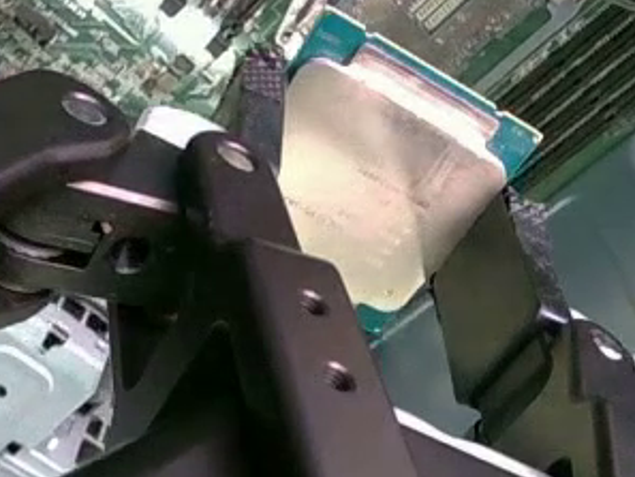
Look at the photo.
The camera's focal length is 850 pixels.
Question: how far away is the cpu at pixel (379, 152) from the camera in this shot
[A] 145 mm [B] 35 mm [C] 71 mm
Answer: [A]

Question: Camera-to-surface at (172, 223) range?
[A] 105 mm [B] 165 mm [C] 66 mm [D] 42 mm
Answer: [A]

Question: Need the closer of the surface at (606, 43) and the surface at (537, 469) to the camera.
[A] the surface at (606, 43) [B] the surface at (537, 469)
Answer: [B]

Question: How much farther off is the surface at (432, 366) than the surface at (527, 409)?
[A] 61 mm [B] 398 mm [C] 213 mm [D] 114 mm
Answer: [C]

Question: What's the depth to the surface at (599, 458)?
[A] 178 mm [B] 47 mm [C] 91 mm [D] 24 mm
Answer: [C]

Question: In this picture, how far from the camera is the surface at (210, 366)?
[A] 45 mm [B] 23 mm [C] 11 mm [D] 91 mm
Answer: [D]

